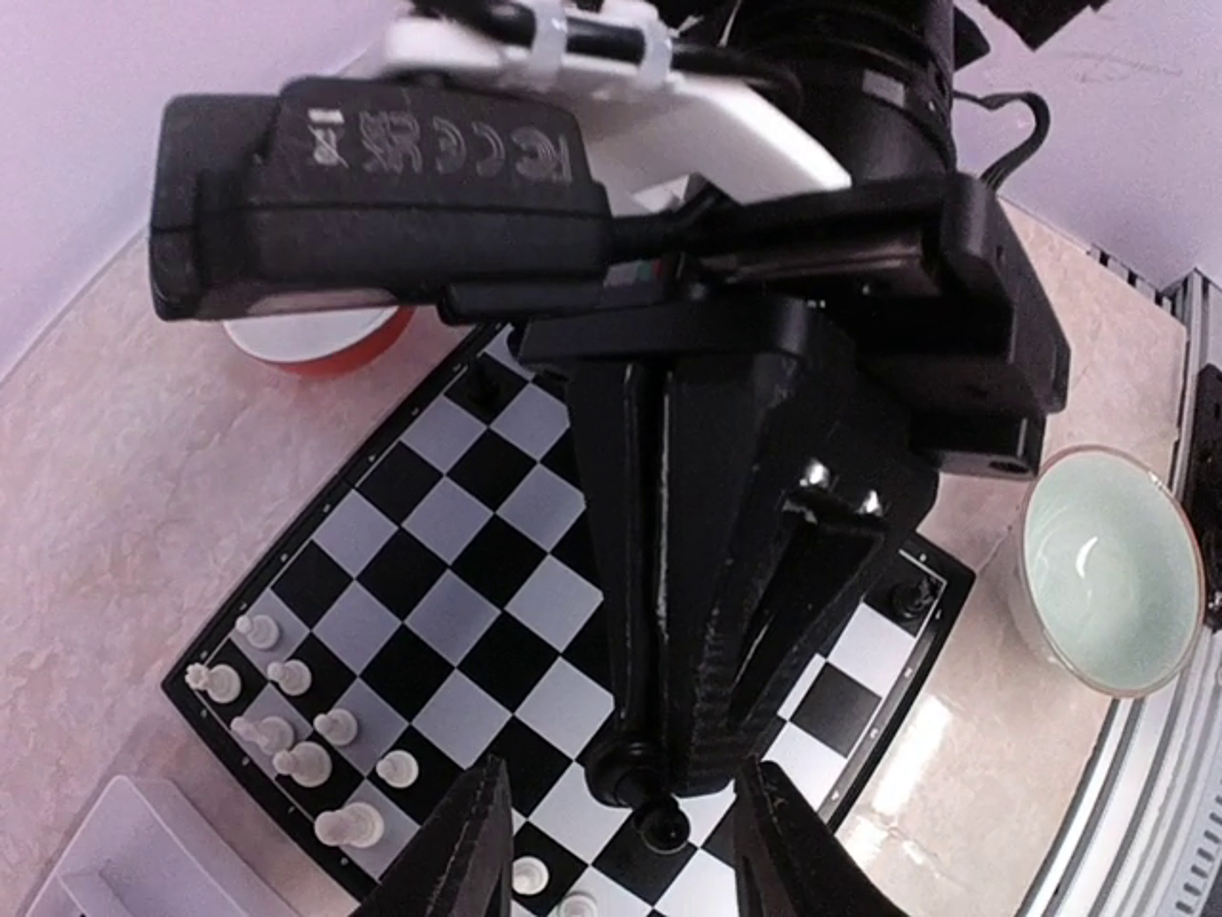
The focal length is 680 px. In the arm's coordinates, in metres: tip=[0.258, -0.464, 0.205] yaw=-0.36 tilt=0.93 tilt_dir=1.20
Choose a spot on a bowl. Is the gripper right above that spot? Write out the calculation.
Bowl: at (1104, 574)
Going straight down, the gripper lands at: (620, 792)
Error right in the picture ≈ 0.250 m
Error up in the picture ≈ 0.074 m
Picture right, in the arm's axes = (cos(yaw), sin(yaw)) = (cos(-0.36), sin(-0.36)) = (0.936, -0.352)
Picture up, in the arm's axes = (-sin(yaw), cos(yaw)) = (0.352, 0.936)
Move = error right × picture right + error up × picture up = 0.250 × (0.936, -0.352) + 0.074 × (0.352, 0.936) = (0.260, -0.019) m
Goal = tip + move = (0.258, -0.464) + (0.260, -0.019) = (0.518, -0.483) m
Distance to move = √(0.260² + (-0.019)²) = 0.261 m
Lined up (within 0.02 m)? 0.261 ≥ 0.02, so no
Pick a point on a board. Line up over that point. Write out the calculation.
Board: at (430, 587)
Going straight down, the gripper lands at: (620, 792)
Error right in the picture ≈ -0.080 m
Error up in the picture ≈ 0.085 m
Picture right, in the arm's axes = (cos(yaw), sin(yaw)) = (cos(-0.36), sin(-0.36)) = (0.936, -0.352)
Picture up, in the arm's axes = (-sin(yaw), cos(yaw)) = (0.352, 0.936)
Move = error right × picture right + error up × picture up = -0.080 × (0.936, -0.352) + 0.085 × (0.352, 0.936) = (-0.045, 0.108) m
Goal = tip + move = (0.258, -0.464) + (-0.045, 0.108) = (0.213, -0.356) m
Distance to move = √((-0.045)² + 0.108²) = 0.117 m
Lined up before the move (within 0.02 m)? 0.117 ≥ 0.02, so no
